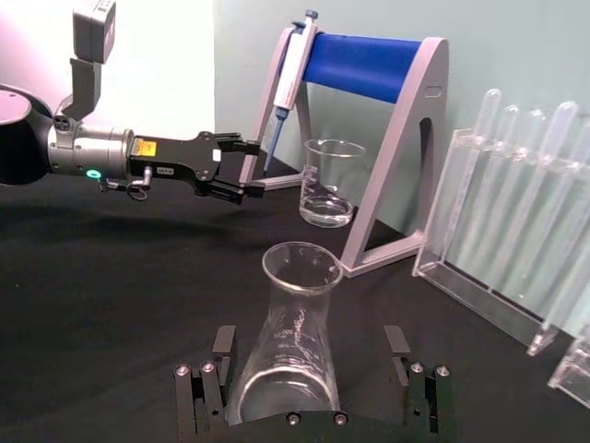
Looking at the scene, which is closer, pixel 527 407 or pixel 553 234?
pixel 527 407

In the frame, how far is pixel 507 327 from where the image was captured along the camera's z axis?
15.19 inches

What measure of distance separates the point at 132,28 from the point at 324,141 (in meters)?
0.673

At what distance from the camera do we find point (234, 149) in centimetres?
45.6

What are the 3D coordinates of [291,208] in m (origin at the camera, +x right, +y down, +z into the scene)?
(-0.002, -0.023, 0.609)

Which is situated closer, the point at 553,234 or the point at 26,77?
the point at 553,234

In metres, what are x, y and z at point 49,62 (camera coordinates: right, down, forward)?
(-0.587, -0.384, 0.866)

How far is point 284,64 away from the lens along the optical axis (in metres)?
0.525

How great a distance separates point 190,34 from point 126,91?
0.233 meters

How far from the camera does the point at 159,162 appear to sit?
0.388 m

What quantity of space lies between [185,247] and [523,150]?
39.4cm

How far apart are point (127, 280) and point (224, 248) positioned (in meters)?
0.123

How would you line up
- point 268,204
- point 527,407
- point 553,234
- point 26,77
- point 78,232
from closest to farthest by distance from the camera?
1. point 527,407
2. point 553,234
3. point 78,232
4. point 268,204
5. point 26,77

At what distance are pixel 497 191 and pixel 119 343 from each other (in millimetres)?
431

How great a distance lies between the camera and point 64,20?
842 mm

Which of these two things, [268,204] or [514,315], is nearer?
[514,315]

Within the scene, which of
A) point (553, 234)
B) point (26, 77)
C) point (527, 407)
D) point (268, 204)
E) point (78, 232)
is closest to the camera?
point (527, 407)

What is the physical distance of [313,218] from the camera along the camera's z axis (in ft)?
1.830

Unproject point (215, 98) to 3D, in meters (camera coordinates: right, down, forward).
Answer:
(-0.235, -0.374, 1.099)

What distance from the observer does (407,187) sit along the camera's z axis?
546 mm

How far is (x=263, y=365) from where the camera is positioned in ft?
0.724

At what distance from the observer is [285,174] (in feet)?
2.457

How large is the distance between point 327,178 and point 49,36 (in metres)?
0.793
